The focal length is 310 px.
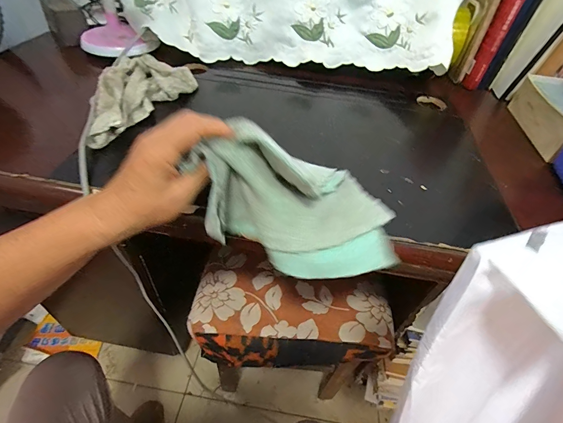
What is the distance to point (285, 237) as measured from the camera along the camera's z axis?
293 millimetres

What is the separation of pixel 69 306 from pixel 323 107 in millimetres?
889

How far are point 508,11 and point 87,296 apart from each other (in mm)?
1179

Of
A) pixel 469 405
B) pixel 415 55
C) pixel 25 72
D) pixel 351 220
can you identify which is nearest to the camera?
pixel 469 405

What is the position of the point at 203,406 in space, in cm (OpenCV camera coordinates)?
(-21.1, 52.8, 84.3)

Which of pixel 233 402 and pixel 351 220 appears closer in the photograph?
pixel 351 220

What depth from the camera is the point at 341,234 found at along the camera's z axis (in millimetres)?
316

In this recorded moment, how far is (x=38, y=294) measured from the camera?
0.931 feet

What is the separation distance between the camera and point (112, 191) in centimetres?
26.9

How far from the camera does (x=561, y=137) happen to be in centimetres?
44.5

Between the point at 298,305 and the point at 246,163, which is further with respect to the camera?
the point at 298,305

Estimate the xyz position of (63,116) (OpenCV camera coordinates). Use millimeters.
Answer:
(-540, -234, 768)

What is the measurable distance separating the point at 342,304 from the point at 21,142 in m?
0.68

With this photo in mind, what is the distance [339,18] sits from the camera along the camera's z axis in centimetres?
56.9

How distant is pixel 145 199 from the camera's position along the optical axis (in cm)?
26.2

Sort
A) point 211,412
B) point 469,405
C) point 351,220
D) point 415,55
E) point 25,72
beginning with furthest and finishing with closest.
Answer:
point 211,412 → point 25,72 → point 415,55 → point 351,220 → point 469,405

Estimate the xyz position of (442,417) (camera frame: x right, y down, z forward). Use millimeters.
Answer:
(119, 153, 230)

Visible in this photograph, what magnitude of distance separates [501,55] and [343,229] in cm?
53.6

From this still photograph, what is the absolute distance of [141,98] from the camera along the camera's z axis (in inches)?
17.90

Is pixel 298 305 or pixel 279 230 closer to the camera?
pixel 279 230

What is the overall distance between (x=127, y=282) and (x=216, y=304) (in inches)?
19.92

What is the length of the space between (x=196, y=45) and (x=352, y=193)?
0.46 m

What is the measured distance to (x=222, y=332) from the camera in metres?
0.53
